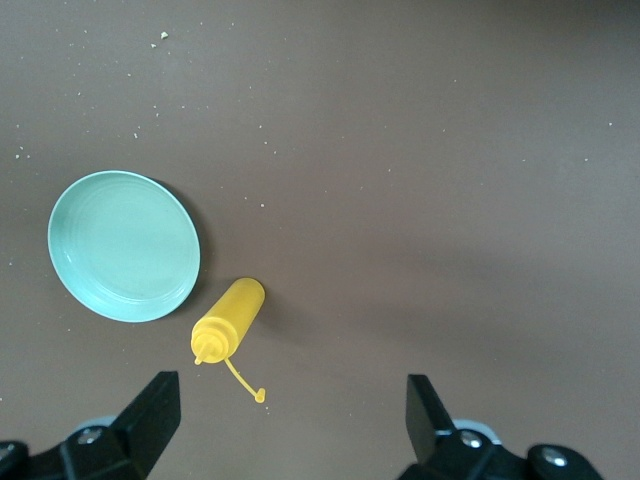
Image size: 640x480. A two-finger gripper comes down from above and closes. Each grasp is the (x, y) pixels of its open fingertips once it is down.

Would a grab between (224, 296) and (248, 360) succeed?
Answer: Yes

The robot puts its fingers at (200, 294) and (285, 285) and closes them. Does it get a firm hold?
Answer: No

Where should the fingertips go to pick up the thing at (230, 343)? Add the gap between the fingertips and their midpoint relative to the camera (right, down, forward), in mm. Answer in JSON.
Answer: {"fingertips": [[191, 313], [247, 350]], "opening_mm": 69, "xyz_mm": [-106, 93, 397]}

